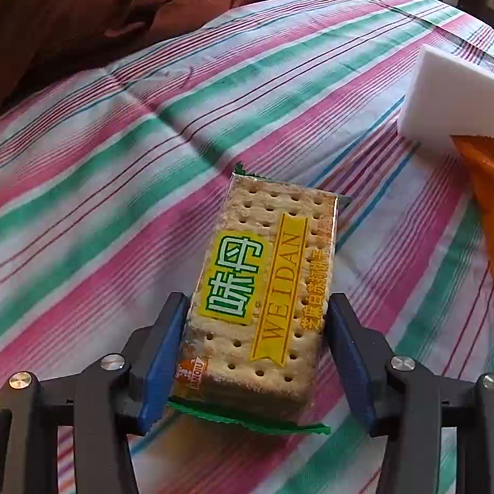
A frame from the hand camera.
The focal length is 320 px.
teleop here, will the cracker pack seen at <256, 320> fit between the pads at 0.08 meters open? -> yes
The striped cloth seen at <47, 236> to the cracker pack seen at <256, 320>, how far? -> roughly 0.109 meters
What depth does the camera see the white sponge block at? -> roughly 0.151 meters
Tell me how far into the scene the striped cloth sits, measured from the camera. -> roughly 0.135 meters
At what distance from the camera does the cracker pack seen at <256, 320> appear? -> roughly 0.102 meters
